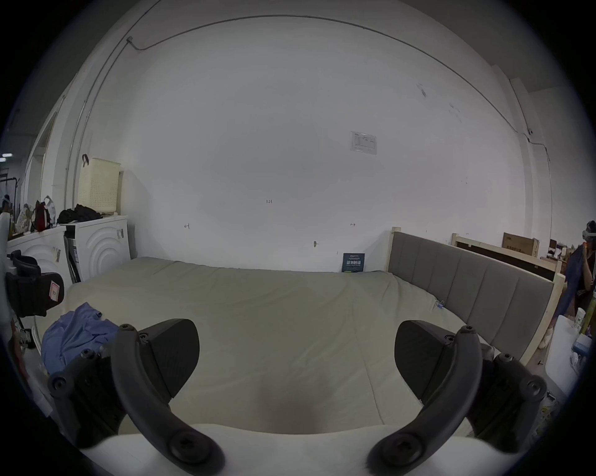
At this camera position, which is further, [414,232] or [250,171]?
[414,232]

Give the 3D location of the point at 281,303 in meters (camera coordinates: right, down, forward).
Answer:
(-0.076, 0.288, 0.742)

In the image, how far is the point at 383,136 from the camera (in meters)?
1.14

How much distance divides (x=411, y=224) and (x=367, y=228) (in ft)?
1.39

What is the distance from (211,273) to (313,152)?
1063 millimetres

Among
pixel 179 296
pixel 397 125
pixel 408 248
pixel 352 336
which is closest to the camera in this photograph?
pixel 352 336

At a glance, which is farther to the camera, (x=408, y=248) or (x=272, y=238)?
(x=272, y=238)

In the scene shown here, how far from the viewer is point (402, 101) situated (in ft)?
3.51

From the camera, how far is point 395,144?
1157 mm

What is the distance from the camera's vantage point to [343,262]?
51.03 inches

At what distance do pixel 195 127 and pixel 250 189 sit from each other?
2.421 ft

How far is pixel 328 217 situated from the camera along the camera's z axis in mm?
1236

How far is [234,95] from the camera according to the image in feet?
3.42

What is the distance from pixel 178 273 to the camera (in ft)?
3.01

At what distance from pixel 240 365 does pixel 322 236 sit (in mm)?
1001

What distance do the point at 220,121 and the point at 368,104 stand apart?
1.18 meters

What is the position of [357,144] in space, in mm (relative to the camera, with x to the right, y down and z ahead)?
(446, -703, 1152)

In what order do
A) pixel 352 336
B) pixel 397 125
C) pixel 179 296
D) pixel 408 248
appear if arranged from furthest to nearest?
pixel 397 125 > pixel 408 248 > pixel 179 296 > pixel 352 336

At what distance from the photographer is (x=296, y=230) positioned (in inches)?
48.74

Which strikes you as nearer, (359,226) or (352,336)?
(352,336)

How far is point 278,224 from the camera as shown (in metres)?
1.23

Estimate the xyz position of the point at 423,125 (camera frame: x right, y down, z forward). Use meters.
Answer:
(1.144, -1.032, 1.115)

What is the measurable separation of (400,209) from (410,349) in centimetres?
144.1
